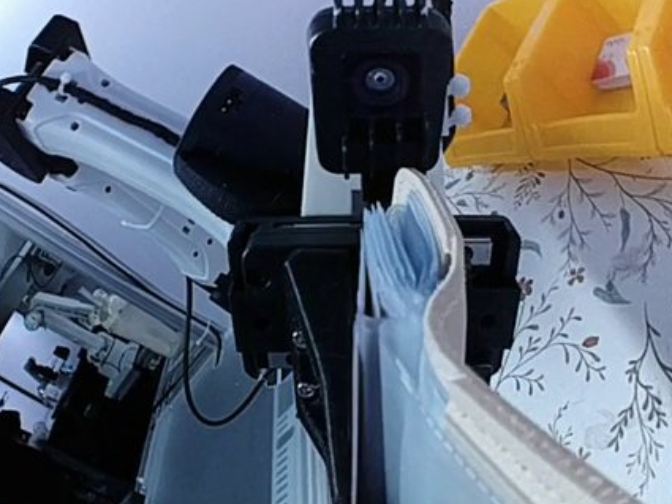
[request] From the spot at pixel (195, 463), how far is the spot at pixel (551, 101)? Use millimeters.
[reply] Roughly 627 mm in a straight line.
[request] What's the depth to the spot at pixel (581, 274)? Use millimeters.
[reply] Approximately 330 mm.
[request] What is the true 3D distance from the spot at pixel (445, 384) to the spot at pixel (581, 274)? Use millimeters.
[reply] That's roughly 306 mm.
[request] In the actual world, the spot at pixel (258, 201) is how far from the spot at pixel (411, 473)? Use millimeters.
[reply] They're about 183 mm apart.
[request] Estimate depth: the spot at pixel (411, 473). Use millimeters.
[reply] That's 72 mm.
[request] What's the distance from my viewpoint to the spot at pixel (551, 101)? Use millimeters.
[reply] Its depth is about 384 mm.
